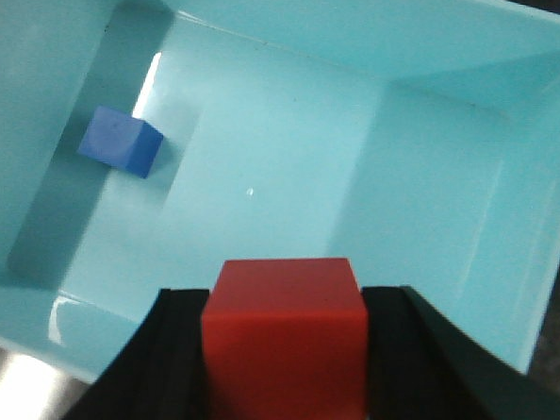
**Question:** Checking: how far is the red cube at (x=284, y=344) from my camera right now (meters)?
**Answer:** roughly 0.093 meters

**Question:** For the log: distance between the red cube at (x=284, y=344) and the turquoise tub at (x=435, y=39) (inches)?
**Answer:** roughly 8.9 inches

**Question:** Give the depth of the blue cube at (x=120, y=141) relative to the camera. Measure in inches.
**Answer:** roughly 12.0 inches

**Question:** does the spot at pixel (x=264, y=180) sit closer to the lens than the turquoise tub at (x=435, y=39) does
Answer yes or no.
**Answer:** no

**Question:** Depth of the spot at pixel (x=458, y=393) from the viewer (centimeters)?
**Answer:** roughly 7.5 centimeters

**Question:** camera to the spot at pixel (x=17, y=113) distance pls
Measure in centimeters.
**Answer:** roughly 30.1 centimeters

